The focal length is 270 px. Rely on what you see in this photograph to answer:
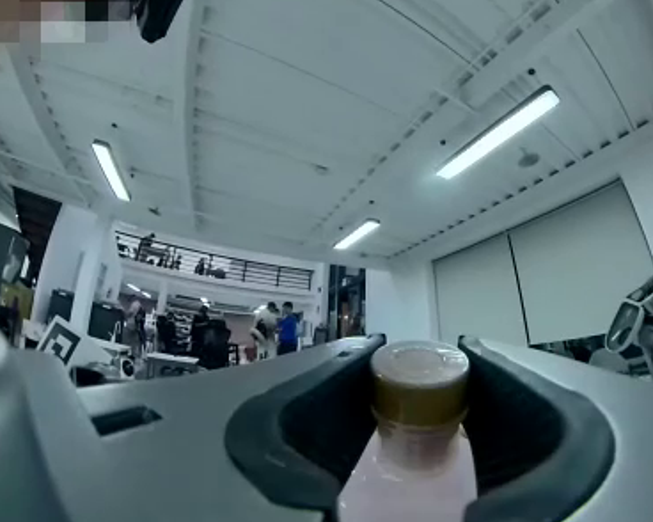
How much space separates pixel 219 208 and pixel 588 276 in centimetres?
531.7

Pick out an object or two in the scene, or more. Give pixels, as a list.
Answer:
- pink bottle (403, 505)

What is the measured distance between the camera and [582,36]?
0.866 metres

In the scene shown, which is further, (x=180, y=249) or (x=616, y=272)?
(x=180, y=249)

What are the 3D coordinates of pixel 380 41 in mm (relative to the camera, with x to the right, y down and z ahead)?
(270, -1487, 1449)

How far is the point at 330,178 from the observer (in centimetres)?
322.2

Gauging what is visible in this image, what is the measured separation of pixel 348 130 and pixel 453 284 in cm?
340.8

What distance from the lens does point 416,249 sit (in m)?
5.301

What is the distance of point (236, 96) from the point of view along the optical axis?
2161 millimetres

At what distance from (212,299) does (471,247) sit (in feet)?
23.080

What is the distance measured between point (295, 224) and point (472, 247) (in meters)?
3.074

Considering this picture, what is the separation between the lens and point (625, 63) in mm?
857

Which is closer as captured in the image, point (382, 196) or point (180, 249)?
point (382, 196)

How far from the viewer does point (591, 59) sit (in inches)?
38.83

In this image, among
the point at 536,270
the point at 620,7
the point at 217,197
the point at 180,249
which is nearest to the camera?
the point at 620,7

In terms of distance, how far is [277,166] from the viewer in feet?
10.181

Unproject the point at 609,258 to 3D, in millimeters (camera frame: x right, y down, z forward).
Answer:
(3131, 141, 1969)

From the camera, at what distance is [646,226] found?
4.821 feet
